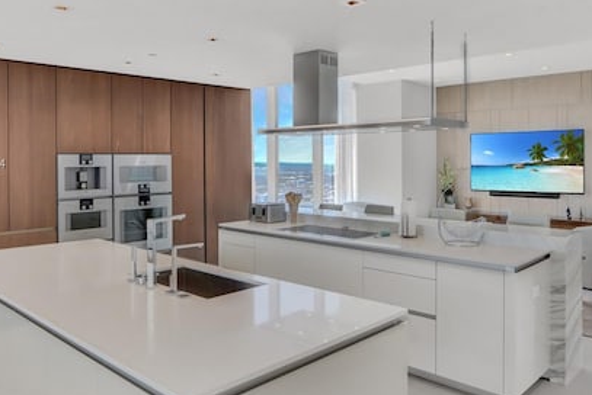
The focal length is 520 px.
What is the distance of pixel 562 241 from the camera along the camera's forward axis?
3417 millimetres

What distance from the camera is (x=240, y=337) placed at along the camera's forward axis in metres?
1.78

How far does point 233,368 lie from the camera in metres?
1.52

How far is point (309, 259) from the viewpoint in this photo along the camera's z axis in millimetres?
4054

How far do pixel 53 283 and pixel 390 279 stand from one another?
81.8 inches

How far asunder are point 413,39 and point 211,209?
3293 millimetres

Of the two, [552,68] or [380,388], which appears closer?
[380,388]

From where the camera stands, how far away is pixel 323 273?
395cm

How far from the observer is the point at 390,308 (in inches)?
82.2

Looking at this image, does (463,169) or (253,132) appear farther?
(463,169)

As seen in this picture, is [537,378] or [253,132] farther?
[253,132]

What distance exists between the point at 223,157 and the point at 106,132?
1525mm

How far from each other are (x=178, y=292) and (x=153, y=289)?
0.14 metres

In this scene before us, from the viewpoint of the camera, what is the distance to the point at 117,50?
4051mm

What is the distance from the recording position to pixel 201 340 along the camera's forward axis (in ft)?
5.75

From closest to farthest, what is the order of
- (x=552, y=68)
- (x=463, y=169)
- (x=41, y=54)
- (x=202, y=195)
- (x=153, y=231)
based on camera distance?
(x=153, y=231) → (x=41, y=54) → (x=202, y=195) → (x=552, y=68) → (x=463, y=169)

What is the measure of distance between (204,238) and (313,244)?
7.92ft

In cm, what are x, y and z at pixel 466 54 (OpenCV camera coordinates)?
(135, -114, 407)

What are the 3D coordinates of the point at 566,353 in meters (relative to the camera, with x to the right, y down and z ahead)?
(1.72, 0.99, 3.41)

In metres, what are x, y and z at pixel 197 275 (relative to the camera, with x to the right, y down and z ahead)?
(-0.53, 0.41, 2.79)

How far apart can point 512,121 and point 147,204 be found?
625 cm

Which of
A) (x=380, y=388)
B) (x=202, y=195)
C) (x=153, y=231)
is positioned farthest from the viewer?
(x=202, y=195)

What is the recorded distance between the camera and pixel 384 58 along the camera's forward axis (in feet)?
14.7
